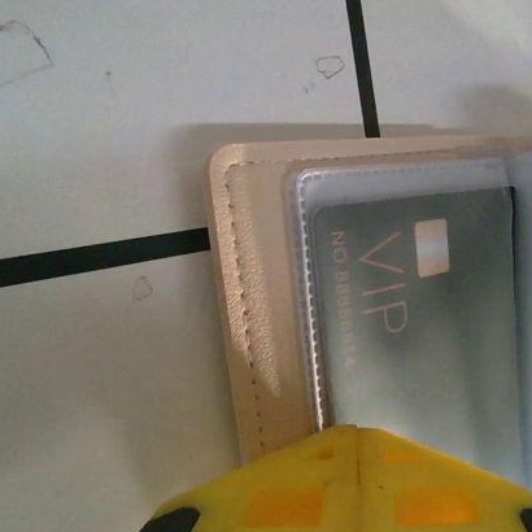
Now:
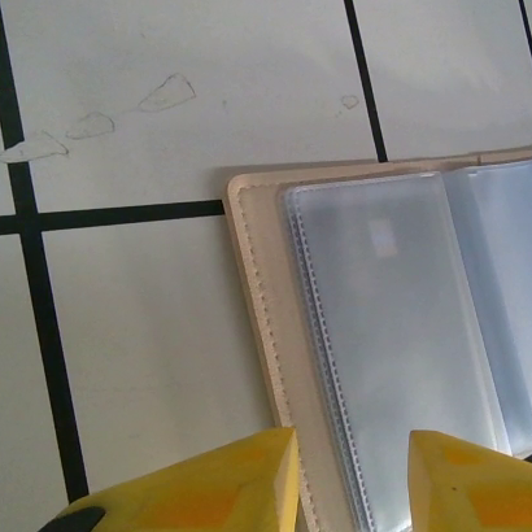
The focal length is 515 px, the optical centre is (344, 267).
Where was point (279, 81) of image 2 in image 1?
[211, 35]
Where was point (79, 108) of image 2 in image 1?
out of view
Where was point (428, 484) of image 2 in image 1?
on the gripper
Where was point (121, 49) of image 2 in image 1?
out of view
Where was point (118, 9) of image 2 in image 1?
out of view
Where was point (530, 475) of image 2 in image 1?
on the gripper
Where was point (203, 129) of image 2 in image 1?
[65, 122]
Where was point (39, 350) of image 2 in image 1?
out of view
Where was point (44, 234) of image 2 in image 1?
out of view
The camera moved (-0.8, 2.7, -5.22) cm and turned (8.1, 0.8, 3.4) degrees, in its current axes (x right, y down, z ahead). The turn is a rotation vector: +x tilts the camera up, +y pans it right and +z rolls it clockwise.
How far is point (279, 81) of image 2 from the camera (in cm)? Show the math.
Same point in image 1: (211, 35)
Lens distortion: small
Corrected for the turn = (211, 35) rotated by (-8.1, -0.8, -3.4) degrees = (199, 125)
Shift in x = 199 - 279 = -80 px
Pixels from centre = 199 - 344 = -145 px
Depth = (focal length · move right - pixels from centre · move ahead) / shift = (515 · (-0.8) - (-145) · (-5.22)) / (-80) = (-412 - 756.9) / (-80) = -1168.9 / (-80) = 14.6 cm
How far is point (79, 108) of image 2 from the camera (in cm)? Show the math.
Same point in image 1: out of view, so can't triangulate
Depth ≈ 11.4 cm
